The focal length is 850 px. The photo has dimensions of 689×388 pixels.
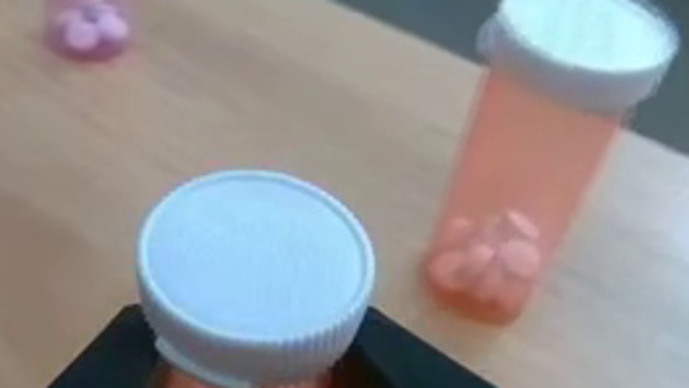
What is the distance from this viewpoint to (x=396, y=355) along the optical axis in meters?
0.090

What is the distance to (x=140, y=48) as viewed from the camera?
0.718 ft

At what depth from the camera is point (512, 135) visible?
5.46 inches

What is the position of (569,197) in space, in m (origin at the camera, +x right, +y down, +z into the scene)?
(0.036, 0.001, 0.151)

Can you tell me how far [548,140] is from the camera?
0.449ft

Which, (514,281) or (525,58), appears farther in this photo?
(514,281)

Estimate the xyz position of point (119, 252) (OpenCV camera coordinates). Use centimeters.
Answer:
(-4.6, 1.2, 16.8)

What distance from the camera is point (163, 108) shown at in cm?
20.3

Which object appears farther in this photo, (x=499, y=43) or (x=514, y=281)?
(x=514, y=281)

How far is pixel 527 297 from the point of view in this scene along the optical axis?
0.173m

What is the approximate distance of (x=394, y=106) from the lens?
0.219 meters

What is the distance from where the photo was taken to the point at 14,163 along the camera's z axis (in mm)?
181

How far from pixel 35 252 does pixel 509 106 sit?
0.310ft

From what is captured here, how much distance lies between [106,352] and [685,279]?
0.142 metres

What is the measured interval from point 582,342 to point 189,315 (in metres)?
0.110

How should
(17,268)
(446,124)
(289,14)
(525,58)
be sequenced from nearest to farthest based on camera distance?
(525,58) → (17,268) → (446,124) → (289,14)

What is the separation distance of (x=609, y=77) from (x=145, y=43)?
5.18 inches

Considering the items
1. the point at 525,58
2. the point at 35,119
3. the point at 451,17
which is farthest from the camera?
the point at 451,17

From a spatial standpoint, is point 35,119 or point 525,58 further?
point 35,119

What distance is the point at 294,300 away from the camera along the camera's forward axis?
0.088m

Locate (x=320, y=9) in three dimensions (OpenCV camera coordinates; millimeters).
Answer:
(-8, -53, 247)

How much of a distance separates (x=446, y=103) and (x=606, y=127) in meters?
0.087
